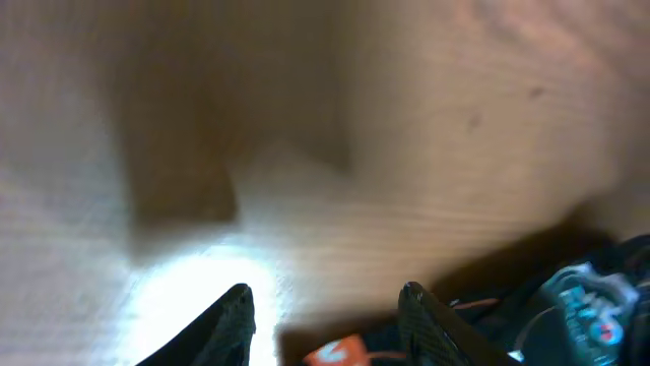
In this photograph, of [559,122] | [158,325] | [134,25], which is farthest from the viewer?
[559,122]

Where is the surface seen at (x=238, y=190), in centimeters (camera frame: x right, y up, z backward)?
(-3.1, -0.2, -11.6)

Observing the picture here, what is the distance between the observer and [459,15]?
0.439 ft

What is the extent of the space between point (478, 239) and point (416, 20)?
0.107 metres

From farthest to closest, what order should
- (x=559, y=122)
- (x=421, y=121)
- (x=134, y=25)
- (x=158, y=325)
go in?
(x=559, y=122) → (x=421, y=121) → (x=158, y=325) → (x=134, y=25)

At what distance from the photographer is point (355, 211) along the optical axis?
0.135m

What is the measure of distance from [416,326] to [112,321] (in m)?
0.100

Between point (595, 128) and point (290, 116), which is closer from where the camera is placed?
point (290, 116)

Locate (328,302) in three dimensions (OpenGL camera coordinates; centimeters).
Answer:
(0.0, -5.0, -14.0)

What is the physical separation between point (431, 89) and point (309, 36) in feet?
0.182

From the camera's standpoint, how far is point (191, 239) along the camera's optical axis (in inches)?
4.49

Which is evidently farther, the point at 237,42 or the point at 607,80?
the point at 607,80

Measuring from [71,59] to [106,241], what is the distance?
2.16 inches

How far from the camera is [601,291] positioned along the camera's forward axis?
14.6cm

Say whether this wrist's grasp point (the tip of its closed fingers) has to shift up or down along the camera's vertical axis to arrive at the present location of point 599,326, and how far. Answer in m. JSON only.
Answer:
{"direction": "down", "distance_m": 0.028}

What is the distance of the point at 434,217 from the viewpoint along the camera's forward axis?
151 mm

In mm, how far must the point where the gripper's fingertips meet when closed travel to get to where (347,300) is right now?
52

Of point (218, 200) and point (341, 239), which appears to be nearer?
point (218, 200)

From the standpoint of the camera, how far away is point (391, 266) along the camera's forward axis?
0.148 metres

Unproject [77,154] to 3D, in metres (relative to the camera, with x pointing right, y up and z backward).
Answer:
(-0.074, 0.009, -0.097)

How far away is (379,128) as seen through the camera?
0.131 meters

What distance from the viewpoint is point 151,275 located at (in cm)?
11.2

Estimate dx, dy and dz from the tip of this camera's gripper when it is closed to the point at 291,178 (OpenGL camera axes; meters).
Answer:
(-0.012, 0.036, -0.027)

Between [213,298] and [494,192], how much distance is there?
0.136 m

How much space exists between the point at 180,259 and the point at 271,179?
0.138 feet

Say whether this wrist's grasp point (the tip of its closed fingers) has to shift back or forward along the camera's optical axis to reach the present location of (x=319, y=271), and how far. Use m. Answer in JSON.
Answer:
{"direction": "forward", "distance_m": 0.040}

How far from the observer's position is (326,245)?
0.439 ft
